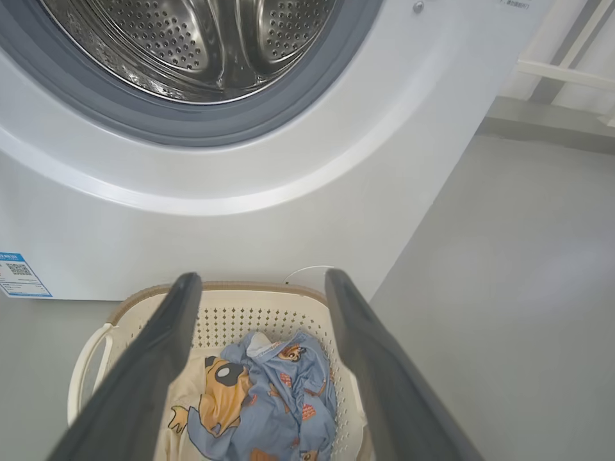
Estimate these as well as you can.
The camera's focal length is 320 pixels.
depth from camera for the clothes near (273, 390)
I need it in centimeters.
38.3 cm

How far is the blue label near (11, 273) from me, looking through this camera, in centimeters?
36.2 cm

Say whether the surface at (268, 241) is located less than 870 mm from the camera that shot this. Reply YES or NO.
YES

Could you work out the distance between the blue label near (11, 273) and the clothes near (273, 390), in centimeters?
37.1 cm

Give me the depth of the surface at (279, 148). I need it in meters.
0.315 m

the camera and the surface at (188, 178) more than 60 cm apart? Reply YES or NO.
NO

